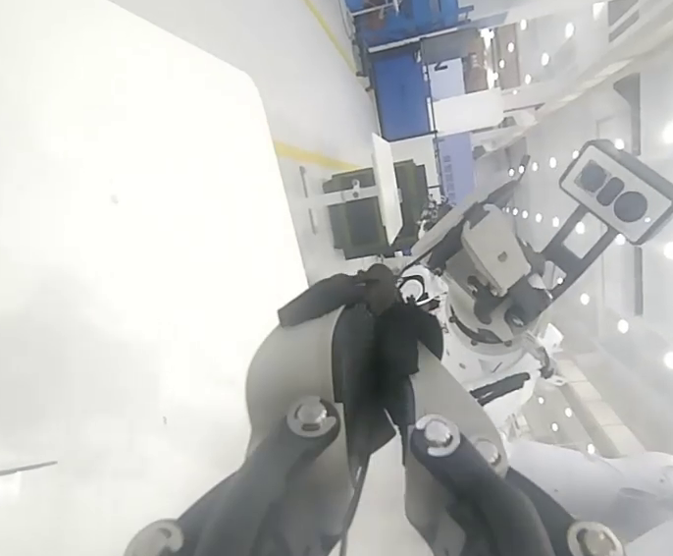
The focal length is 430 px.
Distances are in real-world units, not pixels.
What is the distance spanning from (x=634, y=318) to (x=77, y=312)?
6.972 meters

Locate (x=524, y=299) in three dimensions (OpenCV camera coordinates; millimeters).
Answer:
(102, 13, 224)

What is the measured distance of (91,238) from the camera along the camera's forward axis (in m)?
0.393

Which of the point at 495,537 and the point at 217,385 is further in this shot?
the point at 217,385

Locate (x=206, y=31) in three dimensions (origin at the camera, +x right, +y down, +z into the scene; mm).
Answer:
(-562, -1086, 2204)

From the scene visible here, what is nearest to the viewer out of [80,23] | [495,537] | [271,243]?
[495,537]

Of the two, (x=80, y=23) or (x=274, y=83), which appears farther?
(x=274, y=83)

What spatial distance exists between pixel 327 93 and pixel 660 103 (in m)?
4.143

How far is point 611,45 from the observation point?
548.3 cm

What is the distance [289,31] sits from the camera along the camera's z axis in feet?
11.152

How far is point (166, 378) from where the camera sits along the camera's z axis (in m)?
0.443

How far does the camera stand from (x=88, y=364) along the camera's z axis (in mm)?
363

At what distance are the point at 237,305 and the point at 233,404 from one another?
5.21 inches

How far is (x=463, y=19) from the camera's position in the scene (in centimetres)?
561.9

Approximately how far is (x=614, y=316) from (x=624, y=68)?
338.7 centimetres

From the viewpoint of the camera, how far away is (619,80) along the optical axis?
19.374 ft

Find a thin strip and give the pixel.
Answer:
[349,519]

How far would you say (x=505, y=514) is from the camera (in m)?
0.067
